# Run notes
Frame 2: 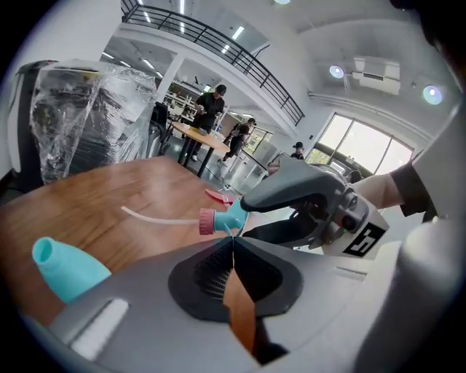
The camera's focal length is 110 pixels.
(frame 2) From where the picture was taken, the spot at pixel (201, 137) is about 1.394 m away.
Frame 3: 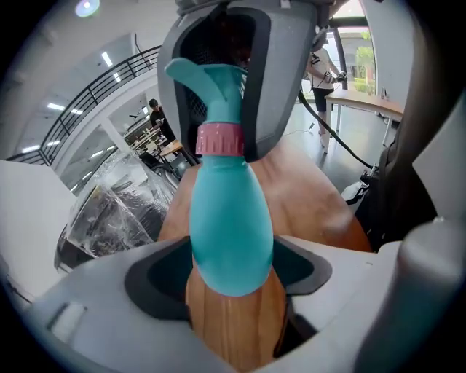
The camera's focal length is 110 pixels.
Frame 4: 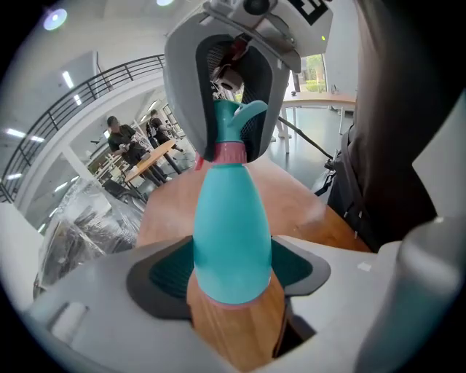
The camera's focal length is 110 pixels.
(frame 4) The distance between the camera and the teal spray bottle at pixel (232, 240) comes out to 0.080 m.
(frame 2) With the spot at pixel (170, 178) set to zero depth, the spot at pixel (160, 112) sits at 0.610 m.
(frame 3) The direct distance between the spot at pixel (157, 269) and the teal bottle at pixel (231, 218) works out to 0.046 m.
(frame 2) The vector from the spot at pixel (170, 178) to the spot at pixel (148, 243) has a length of 0.266 m.
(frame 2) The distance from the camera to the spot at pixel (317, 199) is 0.092 m.
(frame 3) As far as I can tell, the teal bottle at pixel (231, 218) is 0.058 m from the camera.
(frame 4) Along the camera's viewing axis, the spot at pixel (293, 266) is 0.066 m out.
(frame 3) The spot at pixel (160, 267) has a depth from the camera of 0.042 m.
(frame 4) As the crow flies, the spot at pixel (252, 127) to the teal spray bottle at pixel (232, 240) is 0.089 m.
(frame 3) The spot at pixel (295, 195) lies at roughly 0.272 m from the camera.
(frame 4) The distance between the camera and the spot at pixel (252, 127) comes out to 0.078 m.
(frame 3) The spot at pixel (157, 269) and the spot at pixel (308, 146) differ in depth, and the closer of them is the spot at pixel (157, 269).
